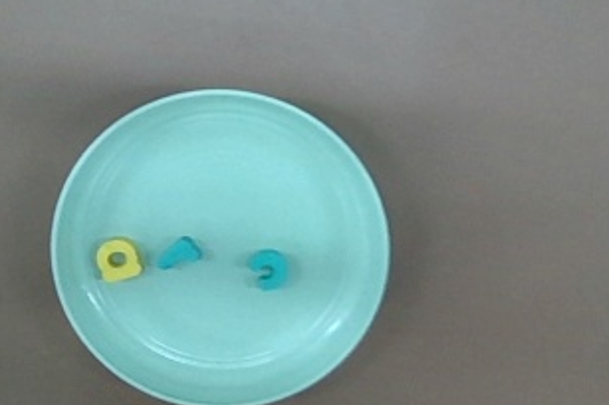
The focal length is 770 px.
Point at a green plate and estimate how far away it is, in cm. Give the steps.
Location: (235, 169)
Endpoints: (52, 249), (387, 249)
Size in the image = 387 - 52 = 335 px
Real size ~ 19.7 cm
Depth = focal length * real size / size in the image = 770 * 19.7 / 335 = 45.3 cm
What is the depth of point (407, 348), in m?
0.50
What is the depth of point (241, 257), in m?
0.47
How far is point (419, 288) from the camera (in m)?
0.49
